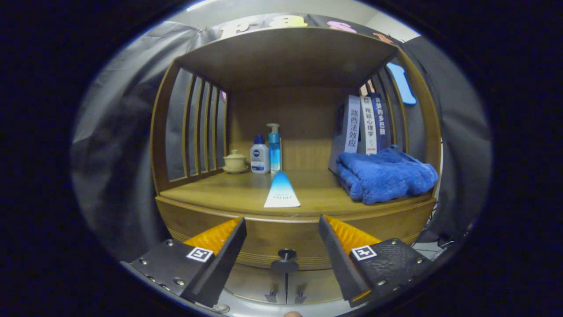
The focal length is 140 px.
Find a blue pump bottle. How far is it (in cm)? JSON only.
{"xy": [274, 147], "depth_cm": 46.3}
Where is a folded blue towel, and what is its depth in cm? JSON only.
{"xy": [386, 175], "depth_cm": 16.7}
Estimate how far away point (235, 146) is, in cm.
55.6
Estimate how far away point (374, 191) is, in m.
0.168
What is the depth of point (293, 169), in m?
0.533
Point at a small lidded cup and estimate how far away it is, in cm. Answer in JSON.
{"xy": [235, 161], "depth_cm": 45.6}
